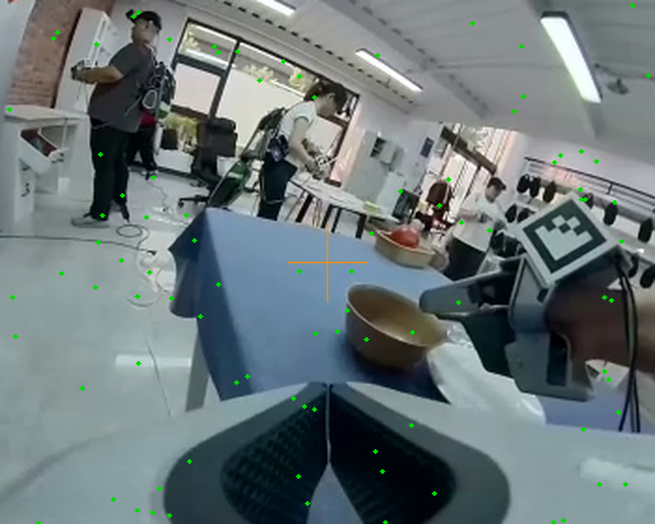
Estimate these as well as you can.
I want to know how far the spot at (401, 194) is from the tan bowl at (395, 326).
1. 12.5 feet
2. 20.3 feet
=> 2
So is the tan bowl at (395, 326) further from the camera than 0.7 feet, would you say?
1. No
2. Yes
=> 2
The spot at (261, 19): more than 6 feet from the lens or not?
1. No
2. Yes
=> 2
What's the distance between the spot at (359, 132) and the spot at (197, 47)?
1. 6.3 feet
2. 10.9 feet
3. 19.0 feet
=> 2
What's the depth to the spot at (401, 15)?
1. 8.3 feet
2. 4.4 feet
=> 1
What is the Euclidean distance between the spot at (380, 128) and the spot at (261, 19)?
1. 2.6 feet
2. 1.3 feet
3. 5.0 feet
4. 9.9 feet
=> 4
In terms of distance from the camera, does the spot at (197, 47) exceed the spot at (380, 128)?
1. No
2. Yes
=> 1
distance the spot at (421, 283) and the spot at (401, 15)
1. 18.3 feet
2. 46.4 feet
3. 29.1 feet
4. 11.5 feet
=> 4
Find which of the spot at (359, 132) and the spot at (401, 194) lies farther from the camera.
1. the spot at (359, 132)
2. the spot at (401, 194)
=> 2
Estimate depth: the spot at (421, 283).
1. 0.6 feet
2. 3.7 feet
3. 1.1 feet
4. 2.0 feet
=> 4
